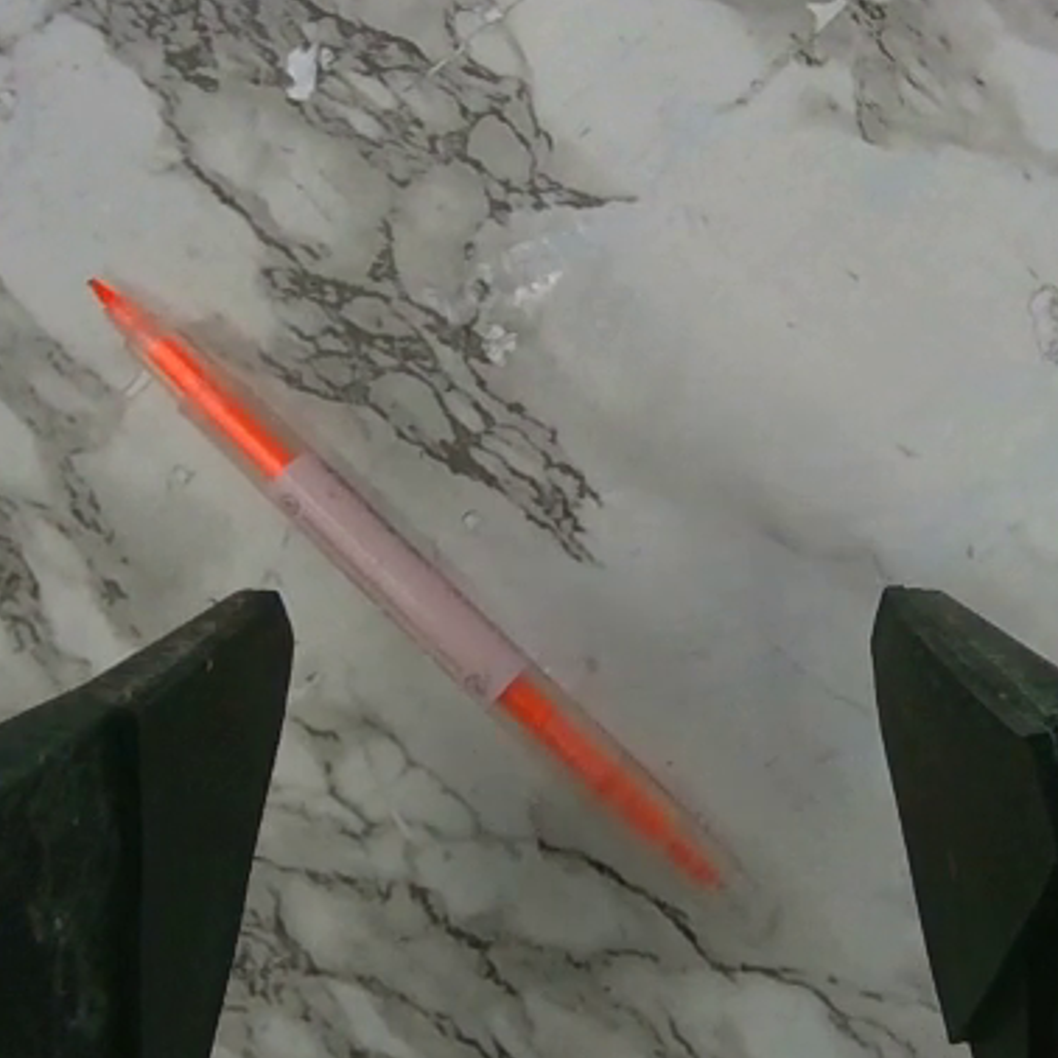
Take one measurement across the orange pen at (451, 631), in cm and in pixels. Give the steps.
True span ~ 13.9 cm
Endpoints: (90, 281), (716, 887)
Span in the image = sqrt((716 - 90)**2 + (887 - 281)**2) = 871 px
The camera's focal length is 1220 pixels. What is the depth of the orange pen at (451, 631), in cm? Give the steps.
Distance = focal length * true span / span in the image = 1220 * 13.9 / 871 = 19.5 cm
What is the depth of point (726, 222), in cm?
19.5
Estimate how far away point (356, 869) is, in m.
0.20
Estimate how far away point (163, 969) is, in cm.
10.8
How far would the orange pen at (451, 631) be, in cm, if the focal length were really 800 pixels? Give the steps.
Distance = focal length * true span / span in the image = 800 * 13.9 / 871 = 12.8 cm
